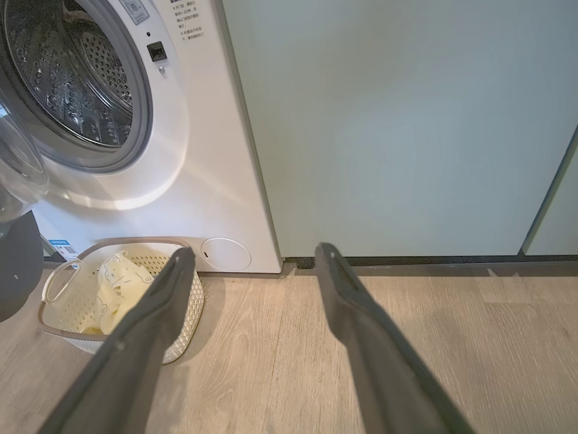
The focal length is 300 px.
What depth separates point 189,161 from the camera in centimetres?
47.1

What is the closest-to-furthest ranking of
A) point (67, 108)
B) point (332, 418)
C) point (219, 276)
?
point (332, 418) < point (67, 108) < point (219, 276)

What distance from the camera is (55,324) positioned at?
50.7 centimetres

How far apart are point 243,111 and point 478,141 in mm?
323

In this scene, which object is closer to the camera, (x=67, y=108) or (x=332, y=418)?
(x=332, y=418)

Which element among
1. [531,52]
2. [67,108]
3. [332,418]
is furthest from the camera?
[67,108]

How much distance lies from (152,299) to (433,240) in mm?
551

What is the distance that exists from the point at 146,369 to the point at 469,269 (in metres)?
0.709

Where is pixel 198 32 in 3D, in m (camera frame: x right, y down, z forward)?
(-0.110, -0.226, 0.342)

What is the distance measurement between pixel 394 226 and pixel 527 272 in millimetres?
314

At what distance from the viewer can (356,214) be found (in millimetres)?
517

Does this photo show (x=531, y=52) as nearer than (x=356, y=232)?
Yes

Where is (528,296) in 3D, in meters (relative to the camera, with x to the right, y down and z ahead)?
(0.451, 0.150, 0.583)

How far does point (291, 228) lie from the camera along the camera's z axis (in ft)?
1.811

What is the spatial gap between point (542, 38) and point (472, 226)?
0.920ft

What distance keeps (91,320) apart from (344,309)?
656 mm

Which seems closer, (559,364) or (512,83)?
(512,83)

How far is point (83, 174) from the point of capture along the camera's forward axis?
0.540 m

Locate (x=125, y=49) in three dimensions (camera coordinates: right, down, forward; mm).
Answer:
(-225, -232, 374)

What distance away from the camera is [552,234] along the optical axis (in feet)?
1.673

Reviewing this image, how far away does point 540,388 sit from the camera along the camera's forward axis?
0.458m

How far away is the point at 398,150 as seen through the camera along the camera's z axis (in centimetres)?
43.1

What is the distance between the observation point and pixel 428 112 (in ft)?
1.290
